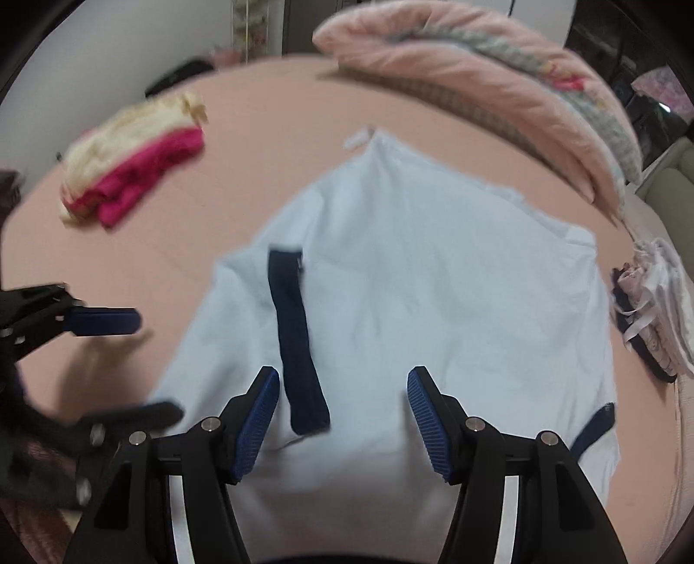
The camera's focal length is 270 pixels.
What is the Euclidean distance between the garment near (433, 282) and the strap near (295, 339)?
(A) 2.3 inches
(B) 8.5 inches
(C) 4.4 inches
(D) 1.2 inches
C
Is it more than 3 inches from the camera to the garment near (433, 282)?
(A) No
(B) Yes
B
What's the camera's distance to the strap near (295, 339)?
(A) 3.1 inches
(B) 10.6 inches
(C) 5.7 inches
C
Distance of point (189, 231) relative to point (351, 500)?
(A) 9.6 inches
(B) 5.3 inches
A
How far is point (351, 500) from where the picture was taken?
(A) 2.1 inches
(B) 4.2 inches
B
